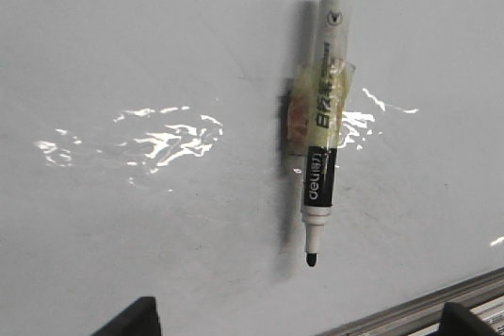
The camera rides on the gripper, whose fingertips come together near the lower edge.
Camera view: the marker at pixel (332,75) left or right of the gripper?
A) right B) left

A

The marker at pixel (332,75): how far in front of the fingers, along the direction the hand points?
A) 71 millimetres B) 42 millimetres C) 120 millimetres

C

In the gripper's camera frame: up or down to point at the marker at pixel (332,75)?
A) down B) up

B

